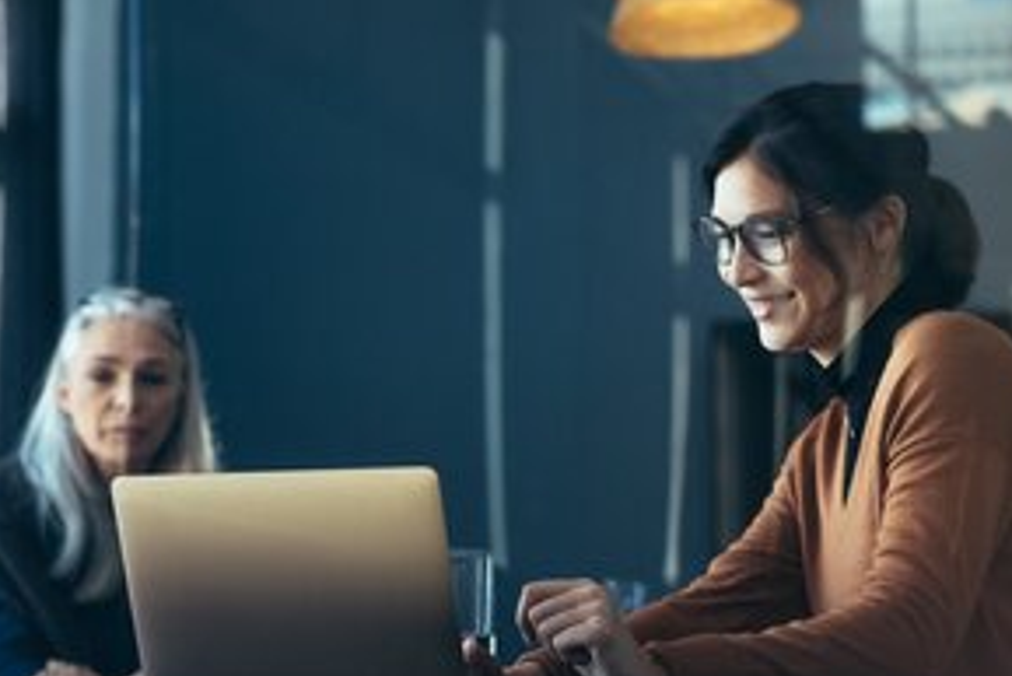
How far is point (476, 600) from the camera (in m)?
1.902
